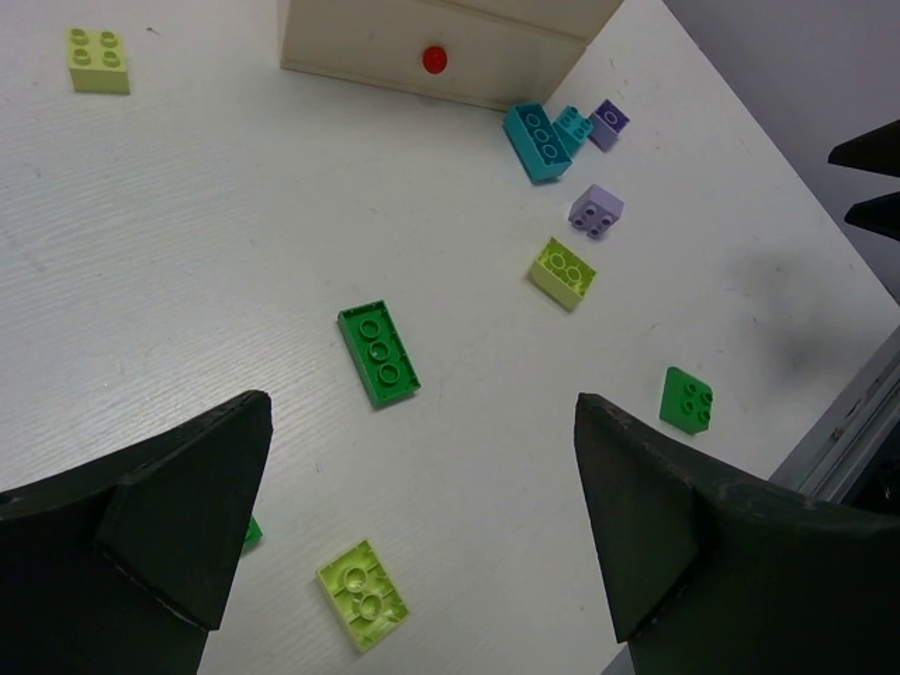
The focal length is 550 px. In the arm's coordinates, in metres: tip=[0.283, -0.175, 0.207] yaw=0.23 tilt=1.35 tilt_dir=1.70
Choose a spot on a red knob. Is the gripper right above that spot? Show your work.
Red knob: pixel (432, 56)
Where the gripper would land: (303, 508)
Error right in the image ≈ 0.053 m
Error up in the image ≈ 0.330 m
Image right, in the arm's axes = (cos(yaw), sin(yaw)) = (cos(0.23), sin(0.23)) = (0.974, 0.228)
Image up, in the arm's axes = (-sin(yaw), cos(yaw)) = (-0.228, 0.974)
Move = error right × image right + error up × image up = 0.053 × (0.974, 0.228) + 0.330 × (-0.228, 0.974) = (-0.024, 0.334) m
Goal = tip + move = (0.283, -0.175) + (-0.024, 0.334) = (0.259, 0.159) m
Distance to move = √((-0.024)² + 0.334²) = 0.335 m
Lined up (within 0.02 m)? 0.335 ≥ 0.02, so no
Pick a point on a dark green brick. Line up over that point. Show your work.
Dark green brick: pixel (383, 362)
Where the gripper would land: (303, 508)
Error right in the image ≈ 0.039 m
Error up in the image ≈ 0.092 m
Image right, in the arm's axes = (cos(yaw), sin(yaw)) = (cos(0.23), sin(0.23)) = (0.974, 0.228)
Image up, in the arm's axes = (-sin(yaw), cos(yaw)) = (-0.228, 0.974)
Move = error right × image right + error up × image up = 0.039 × (0.974, 0.228) + 0.092 × (-0.228, 0.974) = (0.017, 0.098) m
Goal = tip + move = (0.283, -0.175) + (0.017, 0.098) = (0.300, -0.077) m
Distance to move = √(0.017² + 0.098²) = 0.099 m
Lined up before the move (within 0.02 m)? 0.099 ≥ 0.02, so no
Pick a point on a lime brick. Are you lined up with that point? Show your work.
Lime brick: pixel (99, 69)
Where the gripper would land: (303, 508)
Error right in the image ≈ -0.160 m
Error up in the image ≈ 0.253 m
Image right, in the arm's axes = (cos(yaw), sin(yaw)) = (cos(0.23), sin(0.23)) = (0.974, 0.228)
Image up, in the arm's axes = (-sin(yaw), cos(yaw)) = (-0.228, 0.974)
Move = error right × image right + error up × image up = -0.160 × (0.974, 0.228) + 0.253 × (-0.228, 0.974) = (-0.214, 0.210) m
Goal = tip + move = (0.283, -0.175) + (-0.214, 0.210) = (0.069, 0.035) m
Distance to move = √((-0.214)² + 0.210²) = 0.300 m
Lined up (within 0.02 m)? 0.300 ≥ 0.02, so no
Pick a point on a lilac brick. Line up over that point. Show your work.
Lilac brick: pixel (595, 211)
Where the gripper would land: (303, 508)
Error right in the image ≈ 0.205 m
Error up in the image ≈ 0.243 m
Image right, in the arm's axes = (cos(yaw), sin(yaw)) = (cos(0.23), sin(0.23)) = (0.974, 0.228)
Image up, in the arm's axes = (-sin(yaw), cos(yaw)) = (-0.228, 0.974)
Move = error right × image right + error up × image up = 0.205 × (0.974, 0.228) + 0.243 × (-0.228, 0.974) = (0.144, 0.283) m
Goal = tip + move = (0.283, -0.175) + (0.144, 0.283) = (0.427, 0.108) m
Distance to move = √(0.144² + 0.283²) = 0.318 m
Lined up before the move (within 0.02 m)? 0.318 ≥ 0.02, so no
